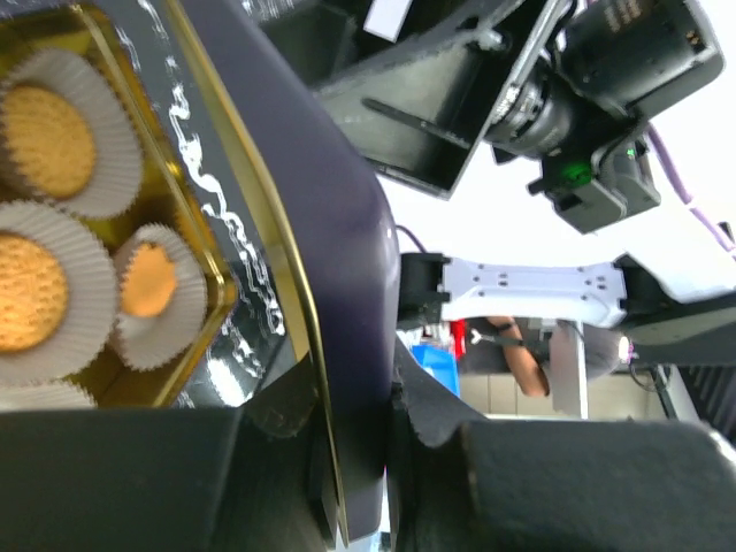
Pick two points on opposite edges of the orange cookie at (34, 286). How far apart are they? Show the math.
True size ~ 4.4 cm
Opposite edges: (34, 243), (34, 345)
Size in pixels = 345 - 243 = 102 px
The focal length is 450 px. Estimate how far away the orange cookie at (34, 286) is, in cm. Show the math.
Distance = focal length * true size / size in pixels = 450 * 4.4 / 102 = 19.4 cm
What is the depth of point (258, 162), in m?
0.065
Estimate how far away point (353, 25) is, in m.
0.247
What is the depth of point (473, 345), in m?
1.601
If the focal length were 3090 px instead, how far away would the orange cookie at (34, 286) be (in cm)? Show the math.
Distance = focal length * true size / size in pixels = 3090 * 4.4 / 102 = 133.3 cm
